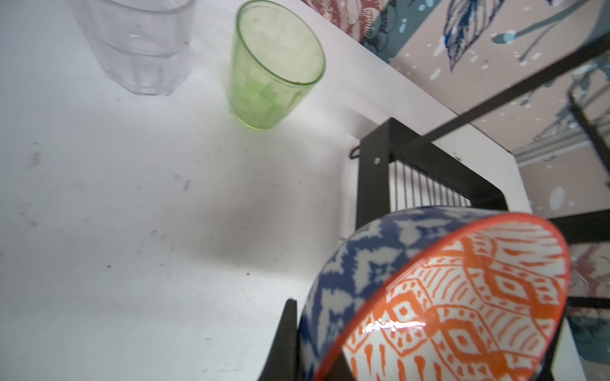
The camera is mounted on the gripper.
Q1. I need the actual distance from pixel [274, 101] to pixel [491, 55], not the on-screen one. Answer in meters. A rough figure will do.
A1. 0.55 m.

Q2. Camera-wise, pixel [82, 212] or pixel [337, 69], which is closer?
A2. Pixel [82, 212].

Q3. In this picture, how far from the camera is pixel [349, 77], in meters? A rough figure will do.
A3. 0.37 m.

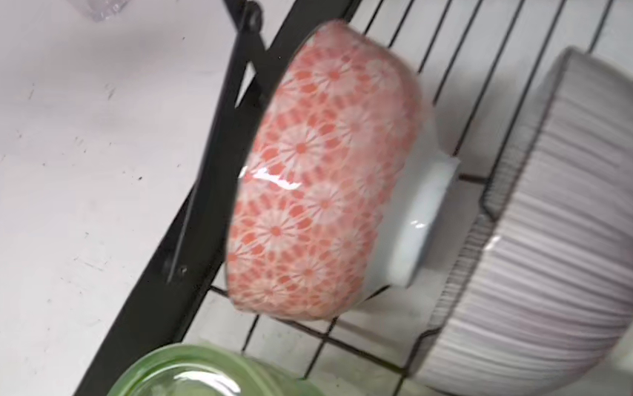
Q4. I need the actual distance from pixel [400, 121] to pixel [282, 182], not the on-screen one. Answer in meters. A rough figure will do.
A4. 0.04 m.

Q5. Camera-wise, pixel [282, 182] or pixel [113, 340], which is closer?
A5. Pixel [282, 182].

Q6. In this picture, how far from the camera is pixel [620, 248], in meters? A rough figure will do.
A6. 0.15 m.

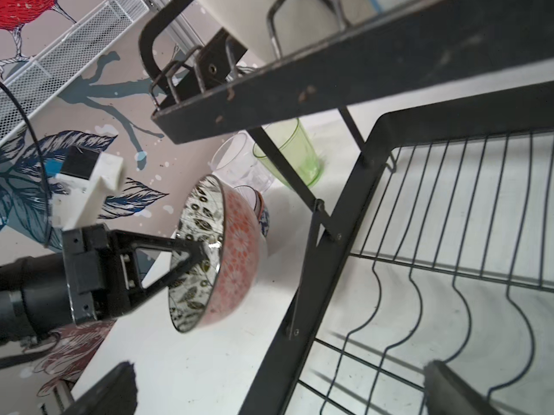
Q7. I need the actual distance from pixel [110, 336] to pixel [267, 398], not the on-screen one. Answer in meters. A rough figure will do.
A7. 0.45 m.

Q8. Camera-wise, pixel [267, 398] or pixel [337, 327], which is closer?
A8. Pixel [267, 398].

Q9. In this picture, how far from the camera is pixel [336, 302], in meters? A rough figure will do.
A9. 0.31 m.

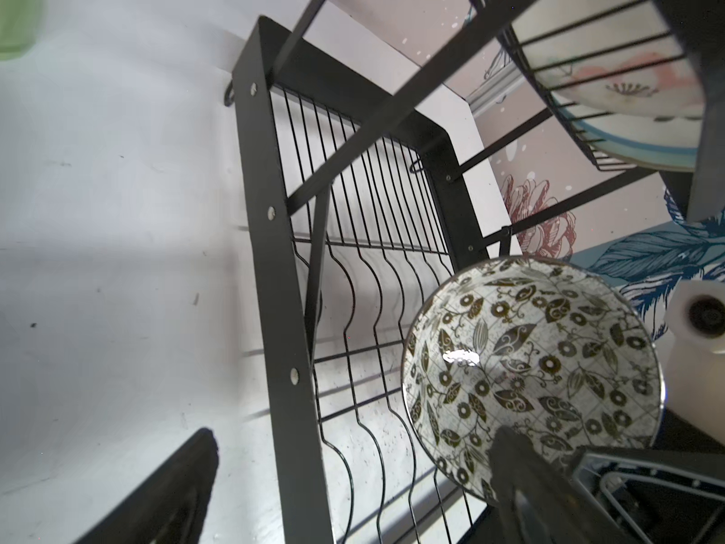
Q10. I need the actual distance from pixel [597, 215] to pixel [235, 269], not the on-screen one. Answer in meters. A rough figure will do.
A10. 0.72 m.

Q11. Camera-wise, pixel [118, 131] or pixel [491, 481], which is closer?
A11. Pixel [491, 481].

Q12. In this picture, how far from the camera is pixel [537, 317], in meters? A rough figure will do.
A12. 0.18 m.

